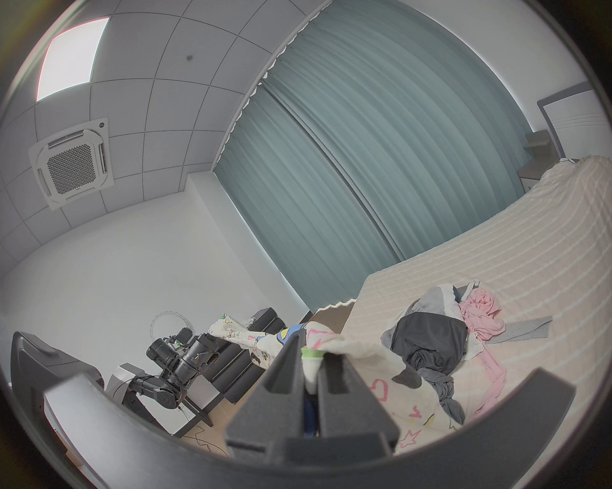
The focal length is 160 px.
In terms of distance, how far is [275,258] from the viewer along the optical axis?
238.9 cm

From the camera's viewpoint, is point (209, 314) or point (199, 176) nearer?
point (209, 314)

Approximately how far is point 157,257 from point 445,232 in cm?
324.5

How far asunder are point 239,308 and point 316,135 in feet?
7.681

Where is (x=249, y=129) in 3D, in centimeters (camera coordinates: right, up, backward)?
(-72.5, 148.2, -178.5)

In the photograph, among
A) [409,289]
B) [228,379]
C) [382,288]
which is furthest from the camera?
[228,379]

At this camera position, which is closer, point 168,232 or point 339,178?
point 339,178

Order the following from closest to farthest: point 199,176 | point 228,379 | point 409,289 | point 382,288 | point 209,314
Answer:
point 409,289, point 382,288, point 228,379, point 209,314, point 199,176

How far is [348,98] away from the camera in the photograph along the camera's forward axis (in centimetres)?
113.0

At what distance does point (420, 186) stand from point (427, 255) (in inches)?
22.65

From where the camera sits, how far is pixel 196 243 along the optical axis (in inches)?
85.47

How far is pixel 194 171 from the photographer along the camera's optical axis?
218.9 cm

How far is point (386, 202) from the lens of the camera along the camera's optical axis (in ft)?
4.403

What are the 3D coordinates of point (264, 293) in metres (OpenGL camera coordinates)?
(-0.565, -0.669, -2.158)

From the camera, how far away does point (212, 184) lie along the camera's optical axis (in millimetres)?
2345

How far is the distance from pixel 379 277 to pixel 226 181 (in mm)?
2516

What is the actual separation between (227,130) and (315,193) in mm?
1642

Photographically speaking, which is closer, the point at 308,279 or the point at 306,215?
the point at 306,215

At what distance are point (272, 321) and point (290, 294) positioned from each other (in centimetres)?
49.9

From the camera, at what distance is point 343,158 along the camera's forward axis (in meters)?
1.385

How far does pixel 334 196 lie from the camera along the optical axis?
157.6 cm

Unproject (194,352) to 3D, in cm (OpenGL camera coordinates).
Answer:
(-24.5, -23.9, -28.0)

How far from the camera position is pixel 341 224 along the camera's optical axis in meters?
1.650
